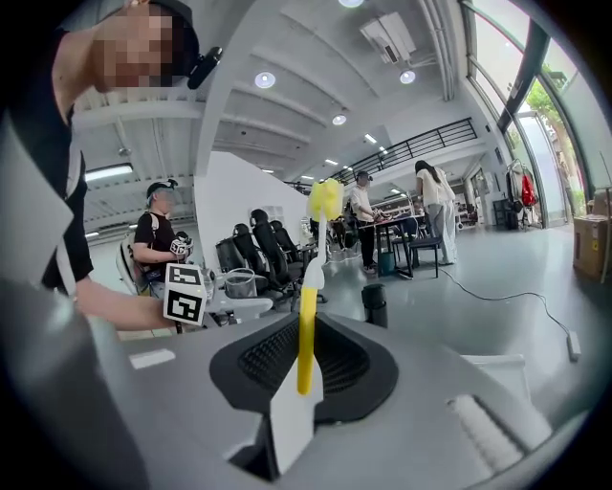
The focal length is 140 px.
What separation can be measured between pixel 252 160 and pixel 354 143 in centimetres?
547.4

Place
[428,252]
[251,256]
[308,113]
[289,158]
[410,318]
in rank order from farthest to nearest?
1. [289,158]
2. [308,113]
3. [428,252]
4. [251,256]
5. [410,318]

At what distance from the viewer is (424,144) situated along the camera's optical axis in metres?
3.572

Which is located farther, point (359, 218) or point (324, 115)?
point (324, 115)

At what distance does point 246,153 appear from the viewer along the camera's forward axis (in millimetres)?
6463

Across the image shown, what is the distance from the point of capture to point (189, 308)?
160 millimetres

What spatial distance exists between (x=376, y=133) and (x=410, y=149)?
207.1 cm

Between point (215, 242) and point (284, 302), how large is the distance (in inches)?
75.01

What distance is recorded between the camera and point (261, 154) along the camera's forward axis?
6.853m

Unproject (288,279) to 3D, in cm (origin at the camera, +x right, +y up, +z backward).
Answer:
(-20.3, -37.0, -139.7)

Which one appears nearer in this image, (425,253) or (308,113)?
(425,253)

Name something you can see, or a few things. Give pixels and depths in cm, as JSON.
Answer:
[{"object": "brush", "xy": [306, 329], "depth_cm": 10.2}]

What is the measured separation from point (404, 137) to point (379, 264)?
5318 millimetres

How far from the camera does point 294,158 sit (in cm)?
812.1

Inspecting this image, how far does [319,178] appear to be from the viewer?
30.647 ft

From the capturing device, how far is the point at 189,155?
71.81 inches

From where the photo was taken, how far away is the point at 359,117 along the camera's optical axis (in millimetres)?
4821

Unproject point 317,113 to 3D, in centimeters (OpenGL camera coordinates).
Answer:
(40.1, 566.0, -503.4)
